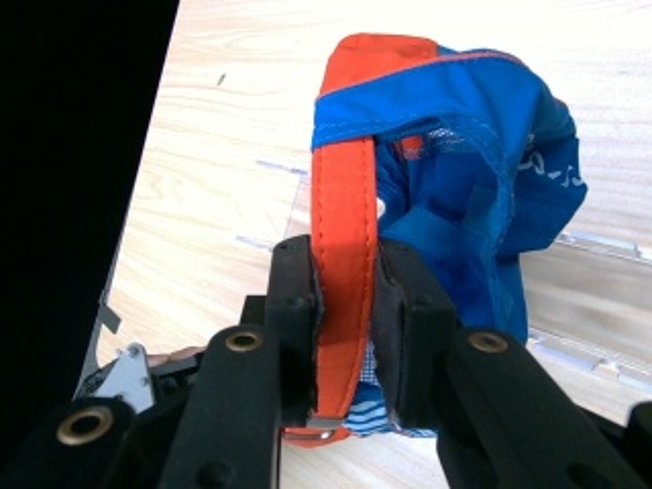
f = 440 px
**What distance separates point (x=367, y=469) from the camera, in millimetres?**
357 mm

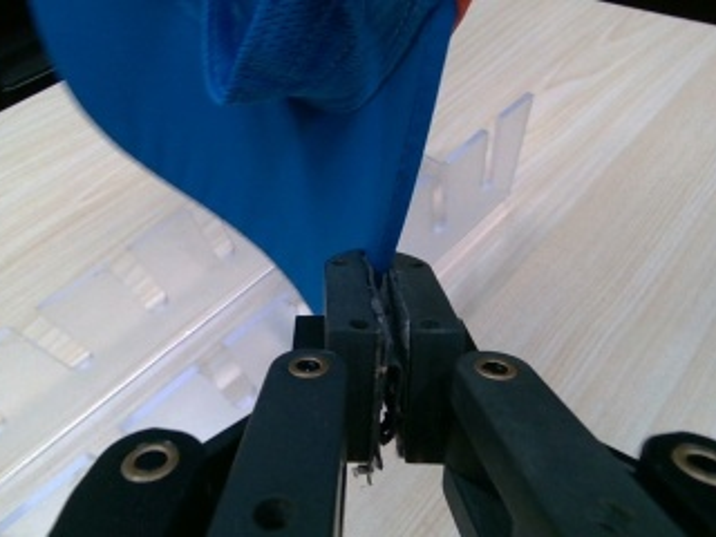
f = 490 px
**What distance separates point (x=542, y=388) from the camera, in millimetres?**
70 mm

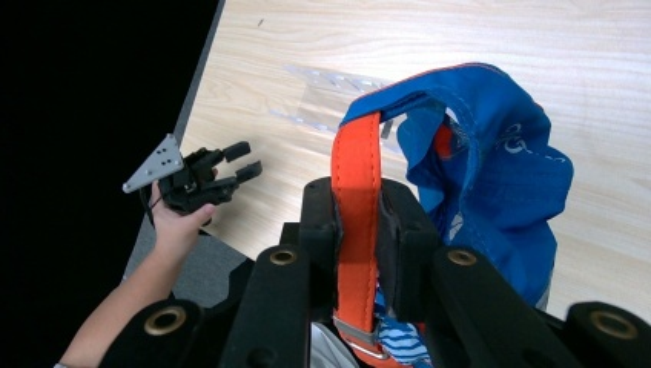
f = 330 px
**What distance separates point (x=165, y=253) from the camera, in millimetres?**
477 mm

